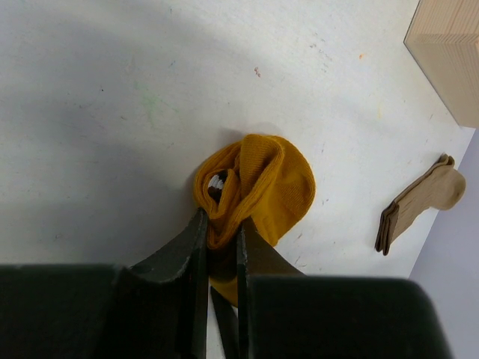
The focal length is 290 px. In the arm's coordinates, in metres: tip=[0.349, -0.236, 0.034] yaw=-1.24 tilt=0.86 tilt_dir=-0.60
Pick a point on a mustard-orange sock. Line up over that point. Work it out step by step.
Mustard-orange sock: pixel (273, 176)
Spot straight below the gripper: (200, 200)
Offset right in the image ≈ 0.016 m
Offset up in the image ≈ 0.022 m
Image right, in the arm's axes = (cos(yaw), sin(yaw)) = (cos(-1.24), sin(-1.24)) = (0.325, -0.946)
Image up, in the arm's axes = (-sin(yaw), cos(yaw)) = (0.946, 0.325)
Move = offset right * image right + offset up * image up = 0.016 * (0.325, -0.946) + 0.022 * (0.946, 0.325) = (0.026, -0.008) m
Target = tip + move = (0.349, -0.236) + (0.026, -0.008) = (0.375, -0.244) m
Length of the move = sqrt(0.026^2 + (-0.008)^2) = 0.027 m
Lined up to begin with (within 0.02 m)? 0.027 >= 0.02, so no
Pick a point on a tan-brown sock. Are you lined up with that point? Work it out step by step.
Tan-brown sock: pixel (415, 206)
Spot straight below the gripper: (200, 200)
Offset right in the image ≈ 0.368 m
Offset up in the image ≈ -0.126 m
Image right, in the arm's axes = (cos(yaw), sin(yaw)) = (cos(-1.24), sin(-1.24)) = (0.325, -0.946)
Image up, in the arm's axes = (-sin(yaw), cos(yaw)) = (0.946, 0.325)
Move = offset right * image right + offset up * image up = 0.368 * (0.325, -0.946) + (-0.126) * (0.946, 0.325) = (0.000, -0.389) m
Target = tip + move = (0.349, -0.236) + (0.000, -0.389) = (0.349, -0.625) m
Length of the move = sqrt(0.000^2 + (-0.389)^2) = 0.389 m
Lined up (within 0.02 m)? 0.389 >= 0.02, so no
